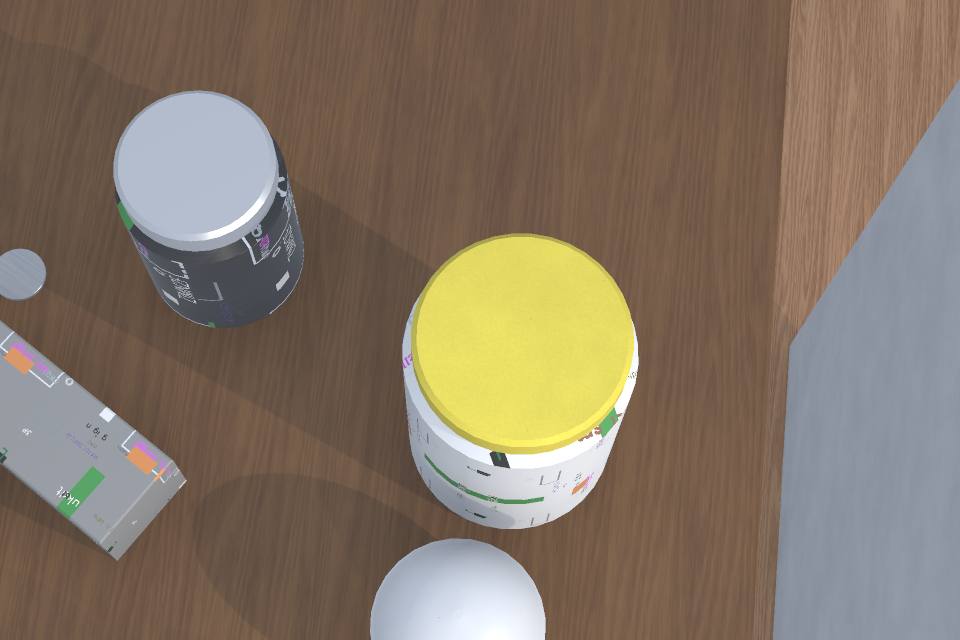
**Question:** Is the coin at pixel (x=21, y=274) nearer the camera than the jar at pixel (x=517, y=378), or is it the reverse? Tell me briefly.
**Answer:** the jar

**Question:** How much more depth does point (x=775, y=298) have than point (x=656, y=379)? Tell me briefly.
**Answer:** Looks like 1009 mm.

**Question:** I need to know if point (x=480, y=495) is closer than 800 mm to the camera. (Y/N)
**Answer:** Y.

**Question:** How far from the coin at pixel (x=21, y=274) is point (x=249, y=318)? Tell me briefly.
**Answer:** Estimated: 101 mm.

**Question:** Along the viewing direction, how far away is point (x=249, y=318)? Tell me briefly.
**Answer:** Depth: 735 mm.

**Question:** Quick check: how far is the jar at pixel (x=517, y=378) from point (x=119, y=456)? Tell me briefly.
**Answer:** Roughly 180 mm.

